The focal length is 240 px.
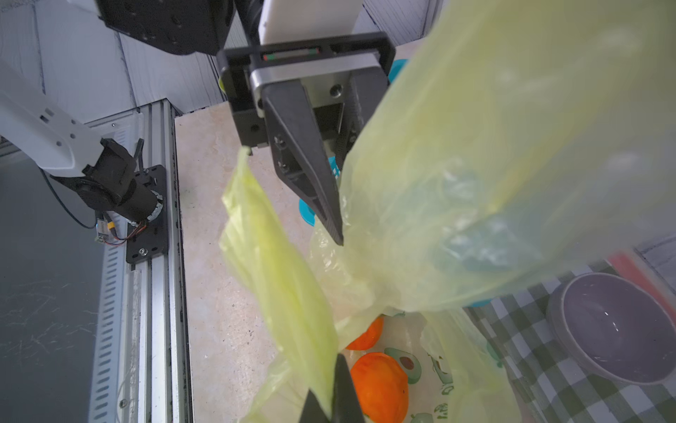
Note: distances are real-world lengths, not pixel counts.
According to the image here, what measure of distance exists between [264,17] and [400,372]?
0.334 metres

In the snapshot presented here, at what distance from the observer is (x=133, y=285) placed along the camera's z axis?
0.410 meters

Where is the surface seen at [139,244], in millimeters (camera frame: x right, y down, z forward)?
(-355, 32, 431)

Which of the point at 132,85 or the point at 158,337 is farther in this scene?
the point at 132,85

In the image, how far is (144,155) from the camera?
0.528 metres

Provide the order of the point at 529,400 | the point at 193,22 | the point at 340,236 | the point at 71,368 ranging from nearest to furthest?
1. the point at 340,236
2. the point at 193,22
3. the point at 529,400
4. the point at 71,368

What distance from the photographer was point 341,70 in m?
0.119

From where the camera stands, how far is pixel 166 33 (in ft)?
0.517

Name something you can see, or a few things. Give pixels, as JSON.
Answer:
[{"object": "short handle", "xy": [264, 249]}]

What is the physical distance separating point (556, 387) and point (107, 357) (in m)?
0.637

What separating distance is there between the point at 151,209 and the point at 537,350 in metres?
0.648

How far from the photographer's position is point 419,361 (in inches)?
12.84

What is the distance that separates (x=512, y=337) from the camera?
1.034 ft

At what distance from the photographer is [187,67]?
0.552 metres

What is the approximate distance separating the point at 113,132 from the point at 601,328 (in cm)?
96.1

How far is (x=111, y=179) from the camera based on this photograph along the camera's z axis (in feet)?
1.145

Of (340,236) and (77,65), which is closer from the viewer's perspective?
(340,236)

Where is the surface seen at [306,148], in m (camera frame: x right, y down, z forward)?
(-0.012, -0.032, 0.108)
